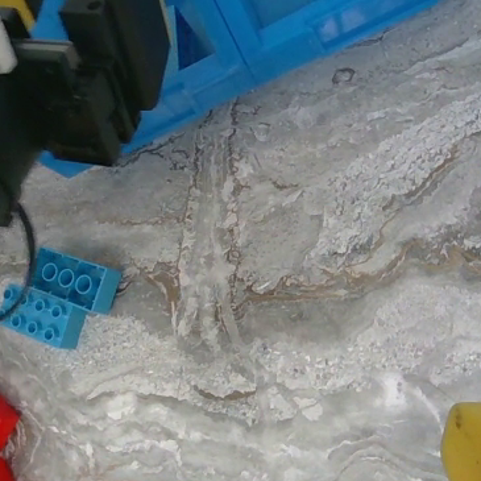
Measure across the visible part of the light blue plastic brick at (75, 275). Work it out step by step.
Actual span ≈ 2.9 cm
Endpoints: (68, 300), (81, 260)
Span in the image = sqrt((81 - 68)^2 + (300 - 260)^2) = 42 px
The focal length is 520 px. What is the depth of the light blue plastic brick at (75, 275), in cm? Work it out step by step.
Depth = focal length * actual span / span in the image = 520 * 2.9 / 42 = 35.9 cm
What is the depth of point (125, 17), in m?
0.214
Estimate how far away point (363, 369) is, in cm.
28.5
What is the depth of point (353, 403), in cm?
28.3
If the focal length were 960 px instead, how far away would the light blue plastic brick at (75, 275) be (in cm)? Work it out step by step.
Depth = focal length * actual span / span in the image = 960 * 2.9 / 42 = 66.3 cm
